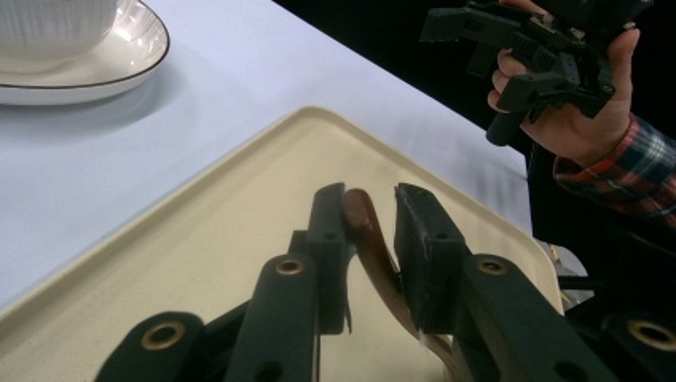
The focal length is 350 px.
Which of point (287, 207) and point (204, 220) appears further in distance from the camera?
point (287, 207)

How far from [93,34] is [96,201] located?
0.10m

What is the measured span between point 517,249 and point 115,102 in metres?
0.35

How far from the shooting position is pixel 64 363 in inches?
5.09

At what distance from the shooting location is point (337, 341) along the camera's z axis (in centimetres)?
18.4

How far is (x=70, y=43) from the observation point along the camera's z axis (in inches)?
7.67

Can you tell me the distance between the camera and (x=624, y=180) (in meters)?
0.32

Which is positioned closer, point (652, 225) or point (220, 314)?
point (220, 314)

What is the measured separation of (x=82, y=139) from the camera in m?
0.21

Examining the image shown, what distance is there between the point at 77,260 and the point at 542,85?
26.5 cm

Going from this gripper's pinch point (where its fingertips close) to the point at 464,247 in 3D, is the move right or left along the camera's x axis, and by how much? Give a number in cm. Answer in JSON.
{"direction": "right", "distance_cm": 1.8}

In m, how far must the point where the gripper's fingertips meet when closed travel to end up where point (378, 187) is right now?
0.18

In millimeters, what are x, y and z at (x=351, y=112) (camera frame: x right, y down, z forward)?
(15, -86, 375)

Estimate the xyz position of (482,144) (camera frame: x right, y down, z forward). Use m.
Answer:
(0.197, -0.065, 0.471)

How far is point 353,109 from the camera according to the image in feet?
1.25

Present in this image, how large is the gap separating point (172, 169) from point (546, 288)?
308mm

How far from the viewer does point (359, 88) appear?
42.7cm

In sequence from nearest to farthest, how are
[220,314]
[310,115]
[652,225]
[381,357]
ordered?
[220,314]
[381,357]
[310,115]
[652,225]

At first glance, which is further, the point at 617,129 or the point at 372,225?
the point at 617,129

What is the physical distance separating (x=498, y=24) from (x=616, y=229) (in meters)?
0.25

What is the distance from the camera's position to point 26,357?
0.13 metres

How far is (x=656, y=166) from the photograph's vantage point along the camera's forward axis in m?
0.31

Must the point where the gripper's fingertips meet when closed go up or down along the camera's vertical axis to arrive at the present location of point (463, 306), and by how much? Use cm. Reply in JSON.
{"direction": "down", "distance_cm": 1.7}

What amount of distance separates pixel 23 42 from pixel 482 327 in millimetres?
243

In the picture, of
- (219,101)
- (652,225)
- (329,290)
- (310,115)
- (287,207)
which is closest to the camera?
(329,290)

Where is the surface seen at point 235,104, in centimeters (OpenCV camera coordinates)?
(-8.9, -7.5, 29.7)

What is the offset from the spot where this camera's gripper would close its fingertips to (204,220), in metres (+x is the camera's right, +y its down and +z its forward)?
(-0.086, 0.009, 0.085)
